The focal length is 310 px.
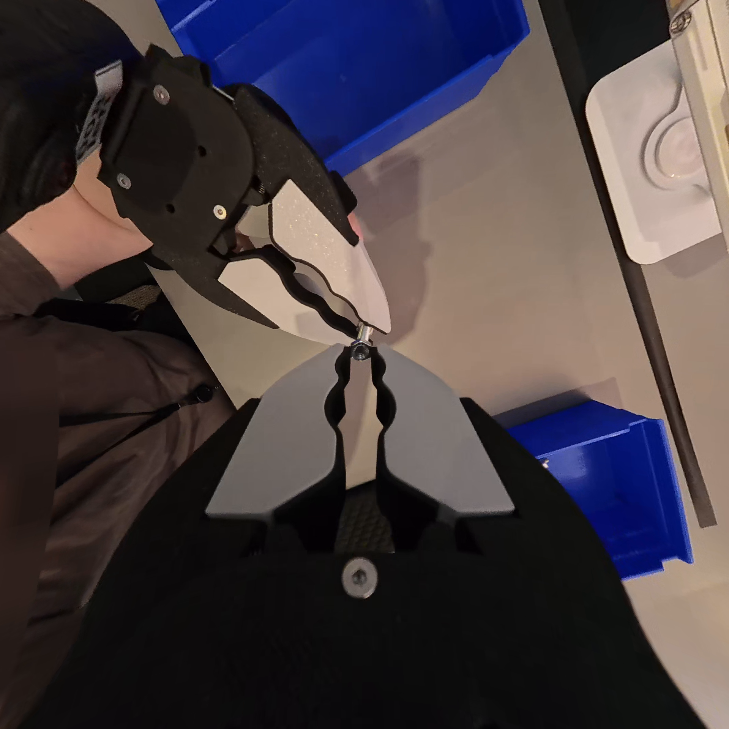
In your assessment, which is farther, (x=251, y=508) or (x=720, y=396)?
(x=720, y=396)

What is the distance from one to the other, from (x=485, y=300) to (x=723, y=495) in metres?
0.491

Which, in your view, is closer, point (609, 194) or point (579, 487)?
point (609, 194)

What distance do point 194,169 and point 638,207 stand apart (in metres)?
0.496

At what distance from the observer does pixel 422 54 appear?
0.356 meters

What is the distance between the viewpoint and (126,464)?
1.290ft

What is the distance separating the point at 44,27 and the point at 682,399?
0.667 meters

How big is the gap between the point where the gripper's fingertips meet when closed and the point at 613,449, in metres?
0.496

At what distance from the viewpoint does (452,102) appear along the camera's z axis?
334mm

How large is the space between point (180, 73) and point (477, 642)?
185 mm

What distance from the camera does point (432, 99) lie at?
0.291m

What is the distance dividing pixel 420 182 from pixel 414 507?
0.422 metres

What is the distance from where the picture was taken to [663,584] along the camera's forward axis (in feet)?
1.708

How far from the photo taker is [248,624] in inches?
1.78

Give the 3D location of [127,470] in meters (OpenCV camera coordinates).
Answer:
(-0.302, 0.135, 0.390)

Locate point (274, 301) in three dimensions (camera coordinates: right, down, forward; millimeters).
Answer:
(-49, -34, 167)

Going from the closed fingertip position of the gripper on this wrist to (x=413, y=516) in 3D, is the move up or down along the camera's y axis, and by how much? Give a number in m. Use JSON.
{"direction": "down", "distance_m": 0.041}

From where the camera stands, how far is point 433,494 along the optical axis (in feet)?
0.222

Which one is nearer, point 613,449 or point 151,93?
point 151,93

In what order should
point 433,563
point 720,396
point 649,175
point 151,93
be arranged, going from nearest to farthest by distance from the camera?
1. point 433,563
2. point 151,93
3. point 649,175
4. point 720,396

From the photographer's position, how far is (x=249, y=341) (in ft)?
1.492

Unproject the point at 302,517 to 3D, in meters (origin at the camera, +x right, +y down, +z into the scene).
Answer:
(-0.014, 0.034, 0.068)

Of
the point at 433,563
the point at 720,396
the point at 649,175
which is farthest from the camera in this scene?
the point at 720,396

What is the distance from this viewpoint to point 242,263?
15.6 centimetres

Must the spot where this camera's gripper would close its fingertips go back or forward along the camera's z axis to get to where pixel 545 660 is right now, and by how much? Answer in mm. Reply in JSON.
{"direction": "back", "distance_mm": 104}

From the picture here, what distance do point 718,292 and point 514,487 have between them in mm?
561

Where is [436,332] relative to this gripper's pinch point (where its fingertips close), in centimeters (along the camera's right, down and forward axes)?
(10.4, -4.0, 29.2)
